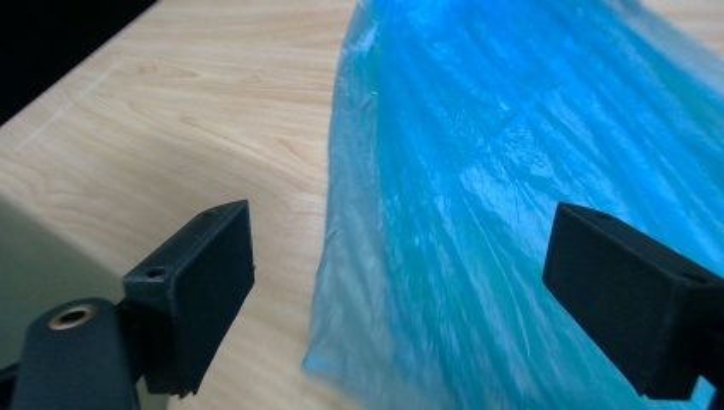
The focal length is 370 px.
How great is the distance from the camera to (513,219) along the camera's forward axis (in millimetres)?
174

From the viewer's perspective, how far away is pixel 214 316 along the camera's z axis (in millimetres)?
76

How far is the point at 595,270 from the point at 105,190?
1.071 feet

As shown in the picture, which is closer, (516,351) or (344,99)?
(516,351)

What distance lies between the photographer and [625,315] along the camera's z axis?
0.235 ft

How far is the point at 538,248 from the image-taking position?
16.3 centimetres

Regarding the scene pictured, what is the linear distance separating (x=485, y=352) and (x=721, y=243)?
100 mm

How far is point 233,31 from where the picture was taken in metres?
0.392

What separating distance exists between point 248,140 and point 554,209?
0.204m

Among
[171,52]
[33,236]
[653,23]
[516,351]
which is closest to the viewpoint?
[516,351]

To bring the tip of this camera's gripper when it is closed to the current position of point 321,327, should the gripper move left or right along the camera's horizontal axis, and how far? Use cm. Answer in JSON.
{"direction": "left", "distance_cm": 2.7}

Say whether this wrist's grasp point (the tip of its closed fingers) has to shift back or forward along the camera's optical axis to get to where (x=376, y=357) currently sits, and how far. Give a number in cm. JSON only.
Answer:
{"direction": "forward", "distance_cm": 4.4}

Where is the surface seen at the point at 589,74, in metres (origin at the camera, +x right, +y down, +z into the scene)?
(0.131, -0.075, 0.212)

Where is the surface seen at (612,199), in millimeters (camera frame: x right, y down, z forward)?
(113, -3, 166)

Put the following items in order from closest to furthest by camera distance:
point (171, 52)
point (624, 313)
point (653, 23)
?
point (624, 313) < point (653, 23) < point (171, 52)

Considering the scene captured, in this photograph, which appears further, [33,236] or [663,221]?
[33,236]

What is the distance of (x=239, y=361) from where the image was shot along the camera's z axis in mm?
173

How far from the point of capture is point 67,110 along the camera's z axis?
40.0 centimetres

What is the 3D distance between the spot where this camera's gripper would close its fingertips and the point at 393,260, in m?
0.071

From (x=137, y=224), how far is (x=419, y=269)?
197 mm

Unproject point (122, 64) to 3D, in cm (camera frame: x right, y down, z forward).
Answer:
(-28.0, -16.5, 43.2)

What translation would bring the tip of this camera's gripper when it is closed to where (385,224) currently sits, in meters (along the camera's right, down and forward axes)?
(0.003, 0.004, 0.081)

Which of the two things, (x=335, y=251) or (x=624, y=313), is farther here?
(x=335, y=251)

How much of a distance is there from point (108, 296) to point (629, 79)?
324mm

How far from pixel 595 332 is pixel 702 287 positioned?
0.081ft

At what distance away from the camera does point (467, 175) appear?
7.71 inches

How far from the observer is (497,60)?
0.237 meters
